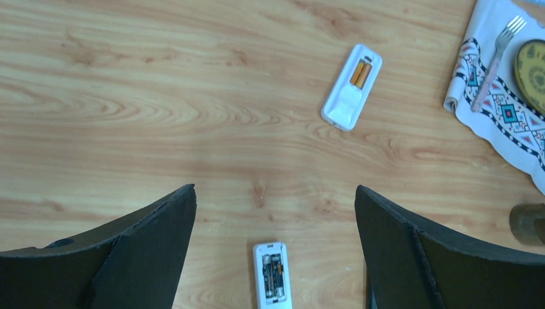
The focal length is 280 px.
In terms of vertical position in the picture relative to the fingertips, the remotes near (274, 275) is further down.
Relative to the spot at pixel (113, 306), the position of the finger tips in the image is higher.
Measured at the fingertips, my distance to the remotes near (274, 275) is 19.0 cm.
